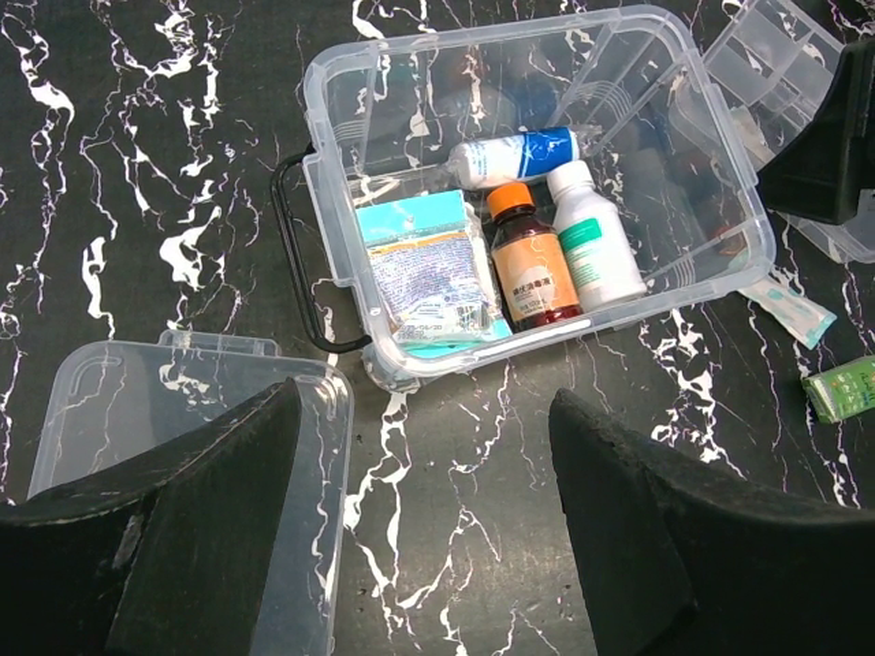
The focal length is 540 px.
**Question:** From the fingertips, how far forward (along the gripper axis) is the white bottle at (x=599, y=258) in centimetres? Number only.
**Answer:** 17.6

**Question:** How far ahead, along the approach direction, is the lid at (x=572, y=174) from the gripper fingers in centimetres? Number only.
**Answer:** 23.4

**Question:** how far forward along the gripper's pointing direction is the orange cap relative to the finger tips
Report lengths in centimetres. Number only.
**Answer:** 21.2

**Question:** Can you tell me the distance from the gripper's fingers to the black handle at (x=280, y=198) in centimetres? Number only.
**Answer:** 18.9

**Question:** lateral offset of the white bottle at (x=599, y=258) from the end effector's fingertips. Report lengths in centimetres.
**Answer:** right 11.0

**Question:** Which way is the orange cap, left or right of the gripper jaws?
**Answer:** right

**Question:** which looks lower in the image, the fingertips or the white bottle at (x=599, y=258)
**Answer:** the fingertips

